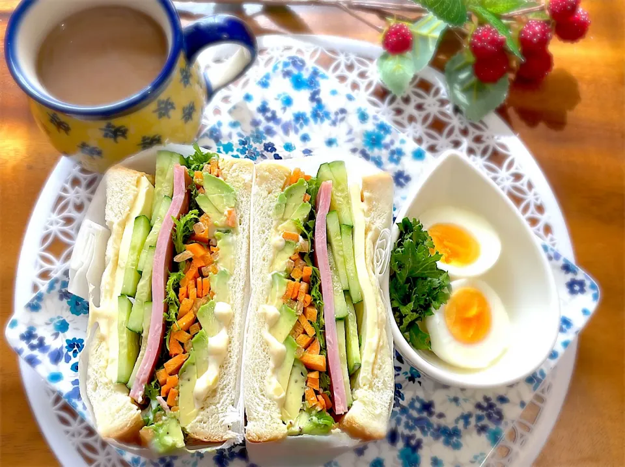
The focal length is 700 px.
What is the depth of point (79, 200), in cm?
32.4
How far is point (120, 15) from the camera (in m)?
0.29
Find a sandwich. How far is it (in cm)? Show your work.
Location: (171, 301)
Endpoints: (155, 449), (194, 147)
Size in the image = √((194 − 155)² + (449 − 147)²) = 305 px
Real size ≈ 12.1 cm
Depth = focal length × real size ÷ size in the image = 700 × 12.1 ÷ 305 = 27.8 cm
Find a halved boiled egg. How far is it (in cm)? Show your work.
Location: (469, 326)
Endpoints: (459, 366), (480, 280)
Size in the image = √((480 − 459)² + (366 − 280)²) = 89 px
Real size ≈ 3.9 cm
Depth = focal length × real size ÷ size in the image = 700 × 3.9 ÷ 89 = 30.7 cm
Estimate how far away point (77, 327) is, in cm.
30.5
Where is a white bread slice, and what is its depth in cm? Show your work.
Location: (239, 285)
Endpoints: (216, 441), (247, 160)
Size in the image = √((247 − 216)² + (441 − 160)²) = 283 px
Real size ≈ 11.4 cm
Depth = focal length × real size ÷ size in the image = 700 × 11.4 ÷ 283 = 28.2 cm
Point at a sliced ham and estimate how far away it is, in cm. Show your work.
Location: (161, 283)
Endpoints: (140, 400), (181, 166)
Size in the image = √((181 − 140)² + (400 − 166)²) = 238 px
Real size ≈ 9.4 cm
Depth = focal length × real size ÷ size in the image = 700 × 9.4 ÷ 238 = 27.6 cm
